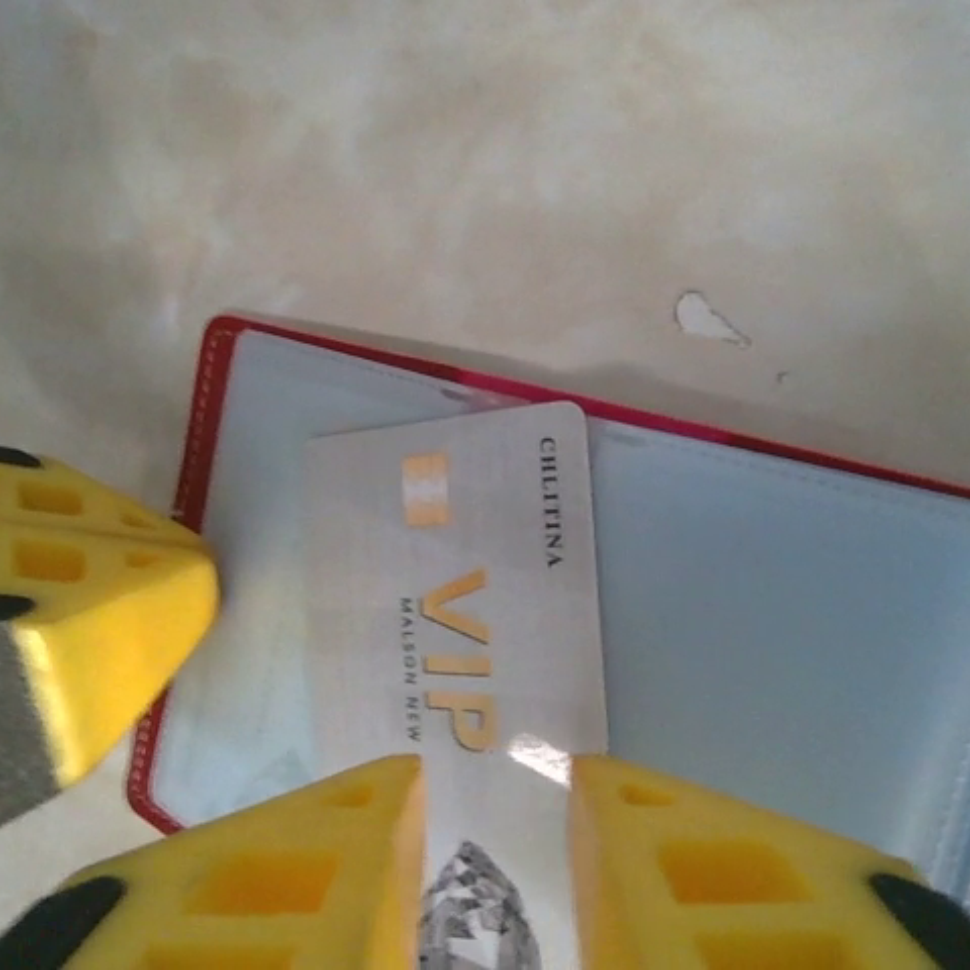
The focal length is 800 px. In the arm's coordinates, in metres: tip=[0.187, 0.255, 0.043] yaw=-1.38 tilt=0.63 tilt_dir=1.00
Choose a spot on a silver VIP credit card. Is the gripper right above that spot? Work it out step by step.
Silver VIP credit card: pixel (494, 544)
Spot straight below the gripper: (576, 732)
Error right in the picture ≈ -0.013 m
Error up in the picture ≈ 0.027 m
Picture right, in the arm's axes = (cos(yaw), sin(yaw)) = (cos(-1.38), sin(-1.38)) = (0.190, -0.982)
Picture up, in the arm's axes = (-sin(yaw), cos(yaw)) = (0.982, 0.190)
Move = error right * picture right + error up * picture up = -0.013 * (0.190, -0.982) + 0.027 * (0.982, 0.190) = (0.024, 0.018) m
Target = tip + move = (0.187, 0.255) + (0.024, 0.018) = (0.211, 0.273) m
Length of the move = sqrt(0.024^2 + 0.018^2) = 0.030 m
Lined up (within 0.02 m)? 0.030 >= 0.02, so no
